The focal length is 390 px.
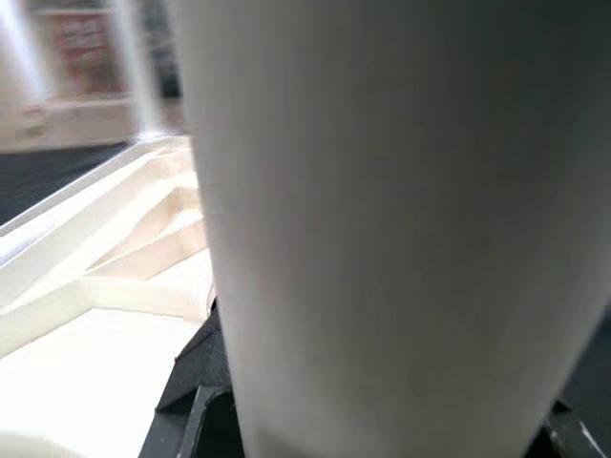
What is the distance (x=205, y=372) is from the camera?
6.5cm

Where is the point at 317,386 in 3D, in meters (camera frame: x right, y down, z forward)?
(0.002, 0.024, 0.057)

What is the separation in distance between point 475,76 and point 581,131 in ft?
0.042

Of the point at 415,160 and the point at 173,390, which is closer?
the point at 415,160

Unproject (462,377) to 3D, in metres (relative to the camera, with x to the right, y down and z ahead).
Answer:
(0.022, 0.021, 0.054)

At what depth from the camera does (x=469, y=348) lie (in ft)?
0.167

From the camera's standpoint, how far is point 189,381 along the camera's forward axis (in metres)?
0.064

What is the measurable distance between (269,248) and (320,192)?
0.011m

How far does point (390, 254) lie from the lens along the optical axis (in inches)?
1.76

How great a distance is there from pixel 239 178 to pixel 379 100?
0.019m

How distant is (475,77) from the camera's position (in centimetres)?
3.6

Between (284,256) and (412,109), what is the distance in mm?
23

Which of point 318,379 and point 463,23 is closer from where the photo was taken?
point 463,23

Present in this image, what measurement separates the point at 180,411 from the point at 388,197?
48 millimetres

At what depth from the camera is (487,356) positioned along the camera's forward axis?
0.170ft

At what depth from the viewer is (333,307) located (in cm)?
5.0

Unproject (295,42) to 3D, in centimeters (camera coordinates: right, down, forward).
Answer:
(-0.1, -1.8, 3.8)

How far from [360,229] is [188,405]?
4.2 centimetres

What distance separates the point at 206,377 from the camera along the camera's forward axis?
0.064 m

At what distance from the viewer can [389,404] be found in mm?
56
